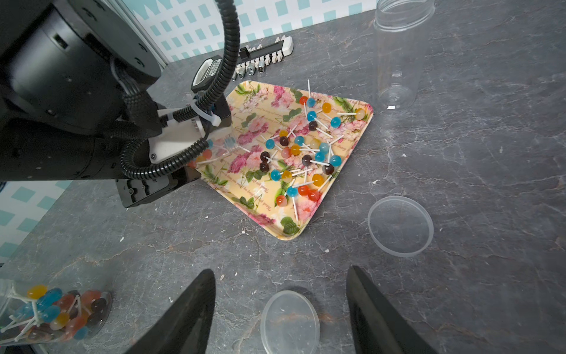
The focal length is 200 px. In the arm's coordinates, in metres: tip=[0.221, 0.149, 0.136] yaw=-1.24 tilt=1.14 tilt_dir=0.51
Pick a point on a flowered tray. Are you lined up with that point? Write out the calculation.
Flowered tray: at (244, 184)
Where the gripper would land, going straight down: (326, 308)
Gap right in the image ≈ -0.101 m
Gap up in the image ≈ 0.150 m
Image right, in the arm's axes = (cos(yaw), sin(yaw)) = (cos(-1.24), sin(-1.24)) = (0.325, -0.946)
Image up, in the arm's axes = (-sin(yaw), cos(yaw)) = (0.946, 0.325)
Move = gap right × image right + gap up × image up = -0.101 × (0.325, -0.946) + 0.150 × (0.946, 0.325) = (0.109, 0.144) m
Target = tip + move = (0.221, 0.149) + (0.109, 0.144) = (0.330, 0.293) m
Length of the move = √(0.109² + 0.144²) = 0.181 m
Lined up (within 0.02 m)? 0.181 ≥ 0.02, so no
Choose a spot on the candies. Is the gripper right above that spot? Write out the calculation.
Candies: at (302, 150)
Where the gripper would land, going straight down: (326, 308)
Gap right in the image ≈ -0.006 m
Gap up in the image ≈ 0.176 m
Image right, in the arm's axes = (cos(yaw), sin(yaw)) = (cos(-1.24), sin(-1.24)) = (0.325, -0.946)
Image up, in the arm's axes = (-sin(yaw), cos(yaw)) = (0.946, 0.325)
Move = gap right × image right + gap up × image up = -0.006 × (0.325, -0.946) + 0.176 × (0.946, 0.325) = (0.165, 0.063) m
Target = tip + move = (0.221, 0.149) + (0.165, 0.063) = (0.386, 0.212) m
Length of the move = √(0.165² + 0.063²) = 0.177 m
Lined up (within 0.02 m)? 0.177 ≥ 0.02, so no
